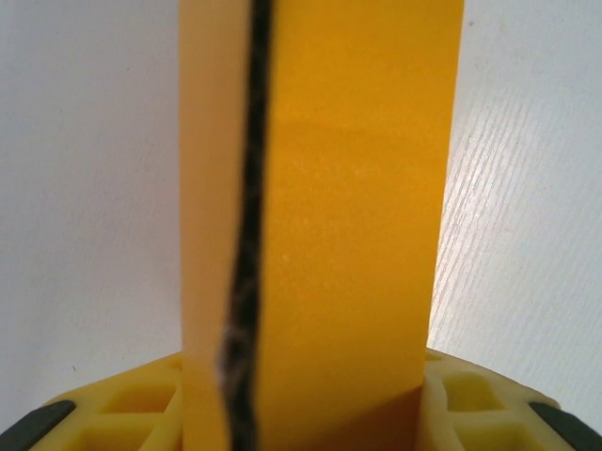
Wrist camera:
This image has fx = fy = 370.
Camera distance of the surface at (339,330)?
6.5cm

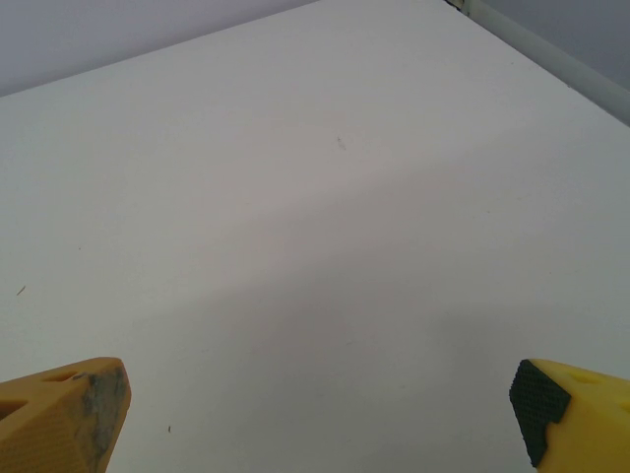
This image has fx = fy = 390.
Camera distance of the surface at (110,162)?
28.0cm

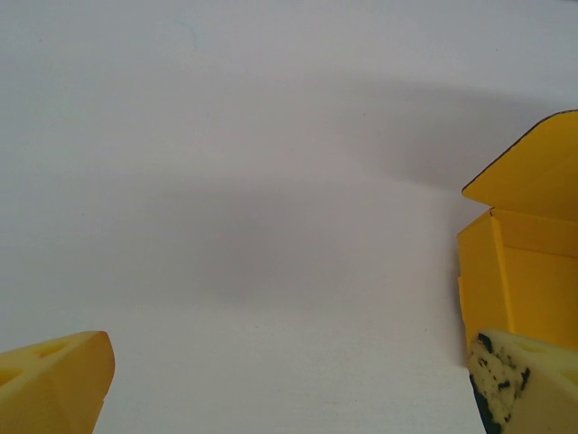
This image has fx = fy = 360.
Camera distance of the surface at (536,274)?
27.5cm

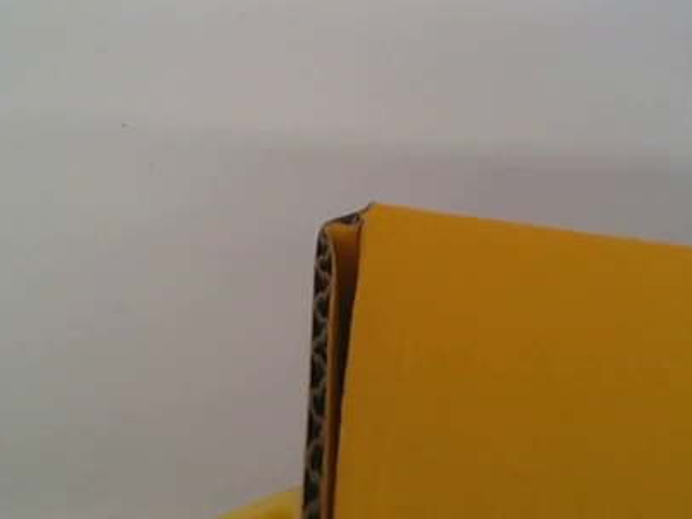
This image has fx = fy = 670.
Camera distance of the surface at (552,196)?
29.6cm

